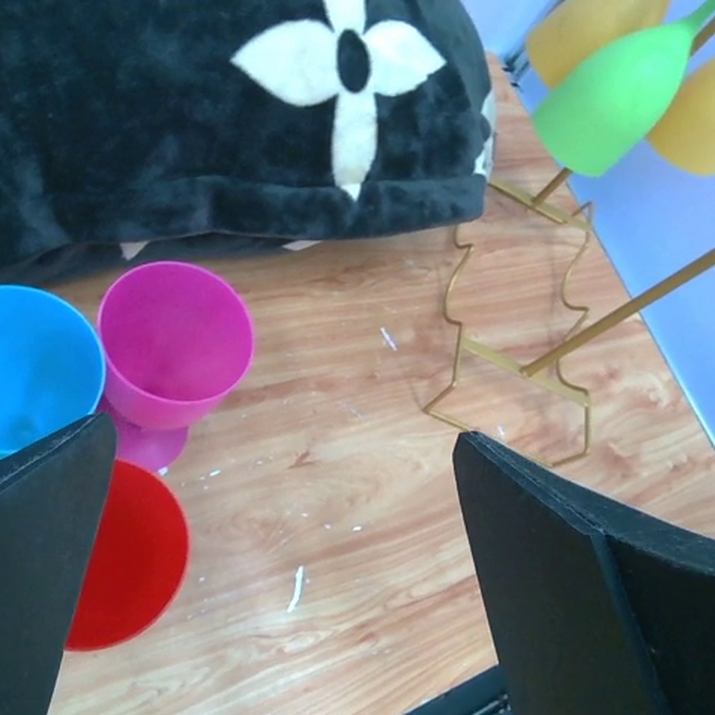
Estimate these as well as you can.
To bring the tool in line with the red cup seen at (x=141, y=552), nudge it left.
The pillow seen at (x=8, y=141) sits 25.7 centimetres from the gripper's fingertips.
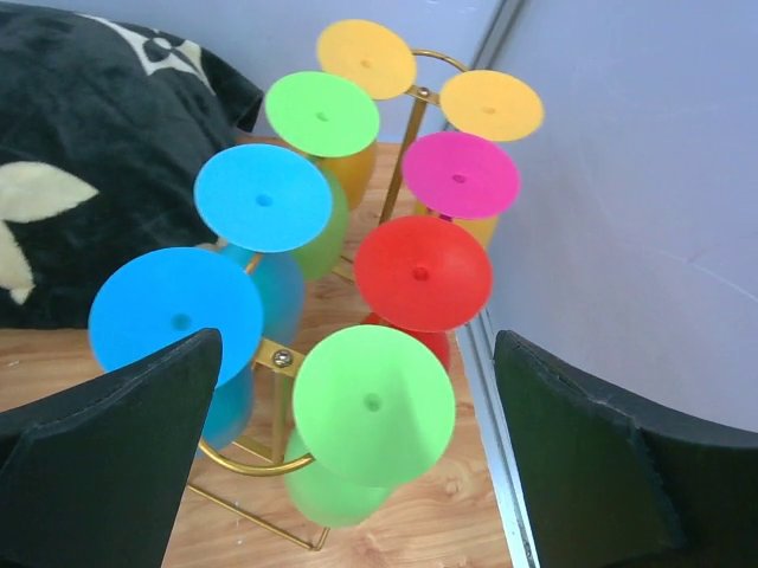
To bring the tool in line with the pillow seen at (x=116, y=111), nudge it left.
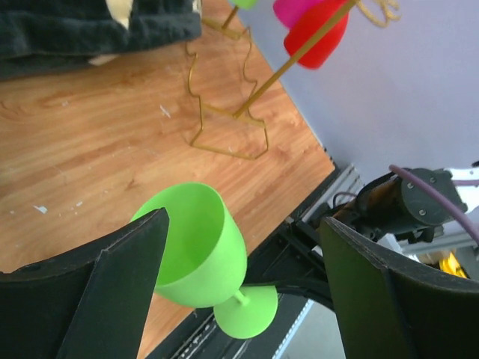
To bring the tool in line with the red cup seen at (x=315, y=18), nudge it right.
